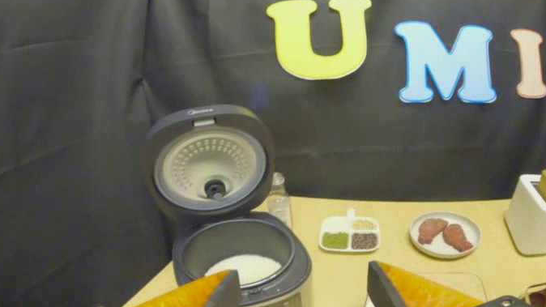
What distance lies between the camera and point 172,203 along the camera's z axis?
1.625ft

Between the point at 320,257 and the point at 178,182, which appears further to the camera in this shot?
the point at 320,257

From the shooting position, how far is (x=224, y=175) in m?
0.521

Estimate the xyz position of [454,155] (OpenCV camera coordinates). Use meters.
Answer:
(0.687, 0.012, 0.813)

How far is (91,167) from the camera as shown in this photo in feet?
2.524

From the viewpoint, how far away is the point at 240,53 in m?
0.879

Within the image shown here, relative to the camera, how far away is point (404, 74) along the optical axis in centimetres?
76.5

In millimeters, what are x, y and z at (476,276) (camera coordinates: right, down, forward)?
(477, 351, 409)

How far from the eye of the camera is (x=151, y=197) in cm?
100.6

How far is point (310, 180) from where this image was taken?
99.1cm

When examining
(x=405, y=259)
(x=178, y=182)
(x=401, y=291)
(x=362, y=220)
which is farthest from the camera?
(x=362, y=220)

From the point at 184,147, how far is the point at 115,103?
642 millimetres

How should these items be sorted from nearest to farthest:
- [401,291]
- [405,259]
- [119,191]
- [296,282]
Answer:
[401,291] < [296,282] < [405,259] < [119,191]

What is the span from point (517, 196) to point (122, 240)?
1.409m

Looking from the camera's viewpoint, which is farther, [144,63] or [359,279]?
[144,63]

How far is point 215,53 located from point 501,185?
1350mm

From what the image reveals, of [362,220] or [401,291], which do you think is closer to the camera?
[401,291]

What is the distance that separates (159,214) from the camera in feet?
3.406

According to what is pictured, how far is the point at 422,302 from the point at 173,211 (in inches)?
19.88

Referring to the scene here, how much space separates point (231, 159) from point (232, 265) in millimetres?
269

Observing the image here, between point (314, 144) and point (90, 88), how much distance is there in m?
0.878

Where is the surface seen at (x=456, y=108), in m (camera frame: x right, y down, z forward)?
(0.661, -0.183, 0.753)

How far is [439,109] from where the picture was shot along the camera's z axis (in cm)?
77.3
